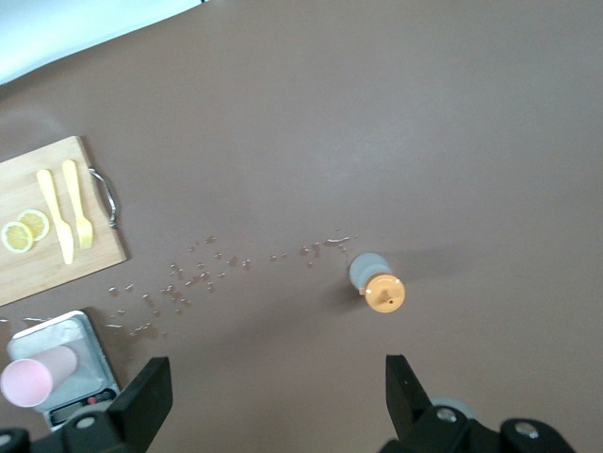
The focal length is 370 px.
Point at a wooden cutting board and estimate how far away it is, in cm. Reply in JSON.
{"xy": [37, 260], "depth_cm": 65.5}
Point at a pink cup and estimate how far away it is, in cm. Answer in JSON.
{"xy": [31, 378], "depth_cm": 55.7}
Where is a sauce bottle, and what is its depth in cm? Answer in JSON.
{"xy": [377, 285], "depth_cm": 49.3}
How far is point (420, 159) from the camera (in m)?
0.638
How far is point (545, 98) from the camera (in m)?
0.622
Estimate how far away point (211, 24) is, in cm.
63.5
